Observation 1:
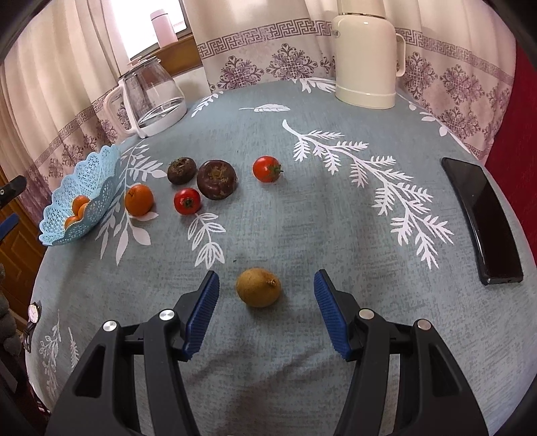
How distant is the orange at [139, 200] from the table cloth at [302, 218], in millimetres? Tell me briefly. Approximately 187 mm.
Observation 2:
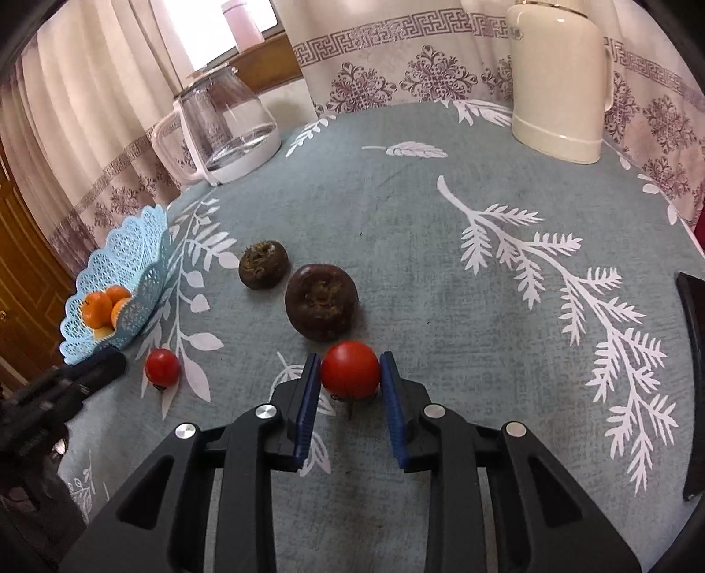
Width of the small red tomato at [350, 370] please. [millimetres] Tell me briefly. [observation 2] 27 mm, roughly.
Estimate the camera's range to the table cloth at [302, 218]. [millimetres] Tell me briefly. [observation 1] Depth: 175 mm.
